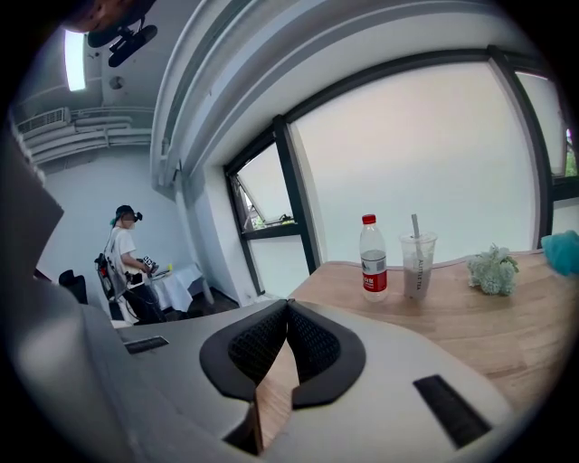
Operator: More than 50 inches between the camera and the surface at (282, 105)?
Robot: no
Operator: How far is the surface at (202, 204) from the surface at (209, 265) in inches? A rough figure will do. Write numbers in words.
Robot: thirty-eight inches
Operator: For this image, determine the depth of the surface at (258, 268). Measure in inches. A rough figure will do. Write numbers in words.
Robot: sixty-three inches
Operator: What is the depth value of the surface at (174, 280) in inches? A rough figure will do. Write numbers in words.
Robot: forty-two inches
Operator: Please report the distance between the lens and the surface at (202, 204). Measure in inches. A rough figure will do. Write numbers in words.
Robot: fifty-nine inches
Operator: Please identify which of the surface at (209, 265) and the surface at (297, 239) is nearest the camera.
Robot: the surface at (297, 239)
